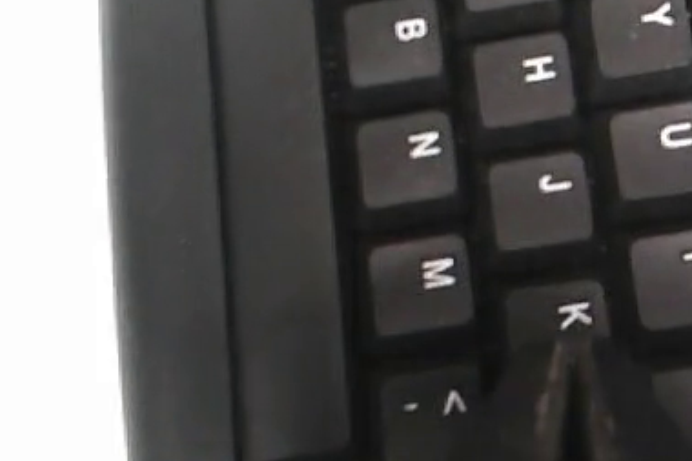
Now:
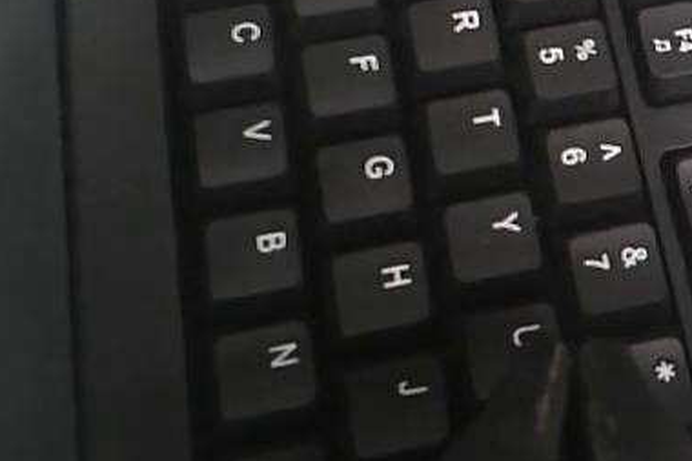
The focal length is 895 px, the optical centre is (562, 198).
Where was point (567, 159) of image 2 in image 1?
out of view
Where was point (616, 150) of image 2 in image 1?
out of view
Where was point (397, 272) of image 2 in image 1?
[539, 63]
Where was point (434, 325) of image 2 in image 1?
[576, 120]
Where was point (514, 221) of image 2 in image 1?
[665, 13]
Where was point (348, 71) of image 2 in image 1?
out of view
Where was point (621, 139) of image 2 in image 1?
out of view
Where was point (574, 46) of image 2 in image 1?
out of view
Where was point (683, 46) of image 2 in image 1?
out of view
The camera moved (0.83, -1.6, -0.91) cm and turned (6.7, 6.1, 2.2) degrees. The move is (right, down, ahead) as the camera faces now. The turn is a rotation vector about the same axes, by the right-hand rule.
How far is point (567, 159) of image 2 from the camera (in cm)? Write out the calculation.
Match in image 1: out of view, so can't triangulate
Estimated depth ≈ 15.2 cm
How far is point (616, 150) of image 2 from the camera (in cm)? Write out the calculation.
Match in image 1: out of view, so can't triangulate
Estimated depth ≈ 15.3 cm
